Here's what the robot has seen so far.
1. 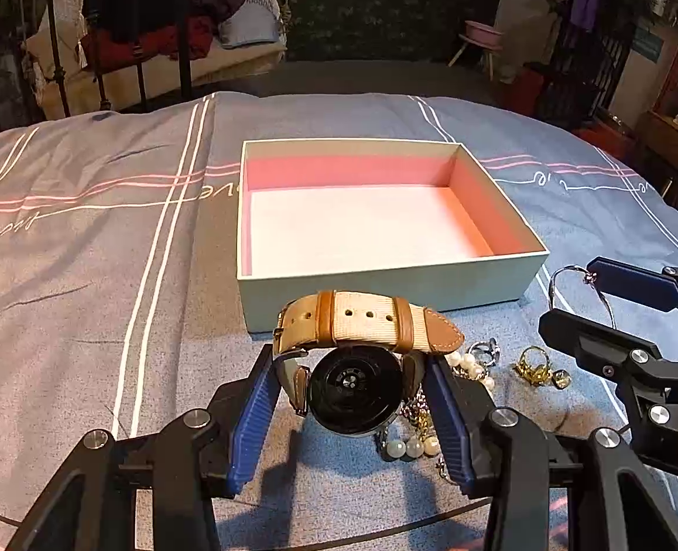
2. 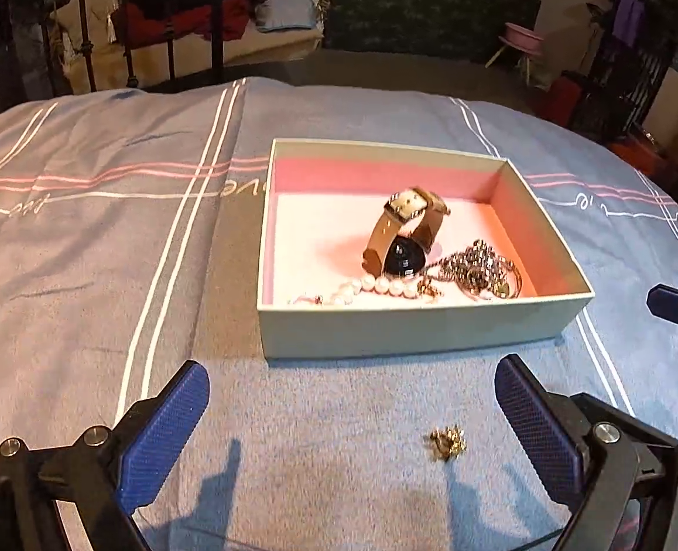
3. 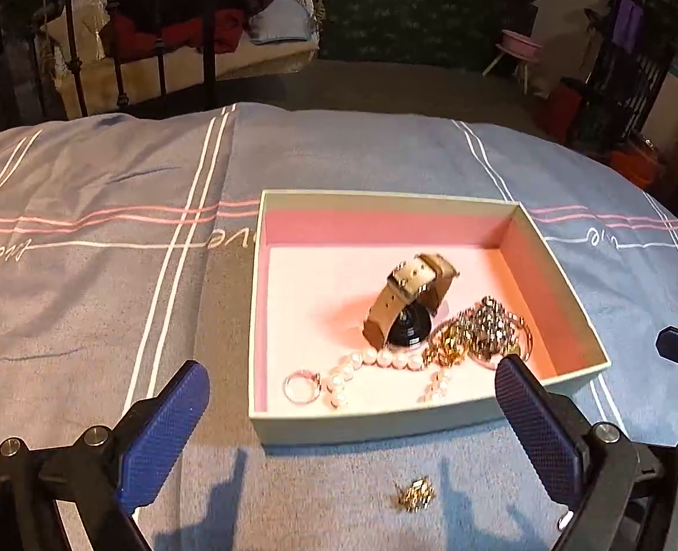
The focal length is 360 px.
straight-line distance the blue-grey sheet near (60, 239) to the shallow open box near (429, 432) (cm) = 33.5
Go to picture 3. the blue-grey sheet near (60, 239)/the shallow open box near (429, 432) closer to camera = shallow open box
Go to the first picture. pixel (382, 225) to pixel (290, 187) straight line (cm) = 9.0
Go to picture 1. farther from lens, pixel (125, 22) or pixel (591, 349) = pixel (125, 22)
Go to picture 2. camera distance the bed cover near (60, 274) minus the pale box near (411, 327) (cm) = 3.6
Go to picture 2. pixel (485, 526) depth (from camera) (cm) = 13.6
